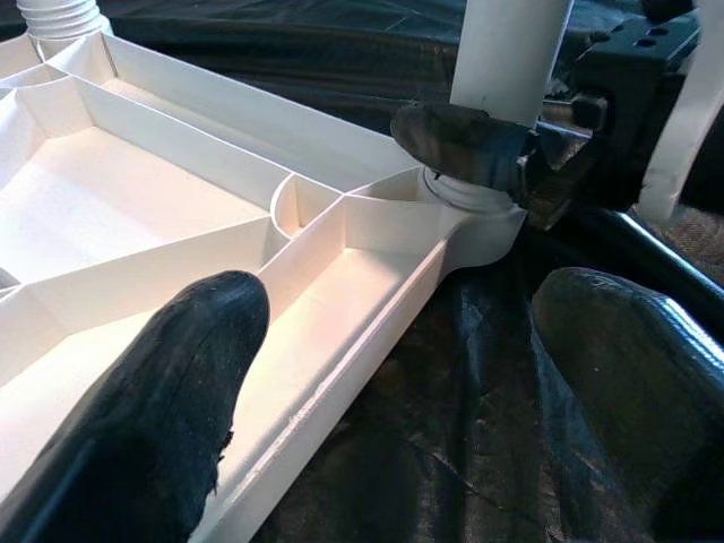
How far are the spot at (365, 23) and the spot at (439, 359) from each other?
(a) 0.171 meters (b) 0.512 meters (c) 0.886 meters (d) 0.295 meters
-> d
Depth check: which is nearer the camera, the spot at (439, 359) or the spot at (365, 23)?
(a) the spot at (365, 23) (b) the spot at (439, 359)
-> b
please estimate depth for the spot at (673, 63)
(a) 0.032 meters (b) 0.077 meters (c) 0.050 meters (d) 0.120 meters
-> d
quick q: the spot at (53, 380) under 0.4 meters from the cam?
(a) Yes (b) No
-> a
Quick one: depth of the spot at (473, 476)?
(a) 0.132 meters (b) 0.284 meters
-> a
The spot at (137, 346) or the spot at (470, 306): which one is farther away from the camera?
(a) the spot at (470, 306) (b) the spot at (137, 346)
-> a
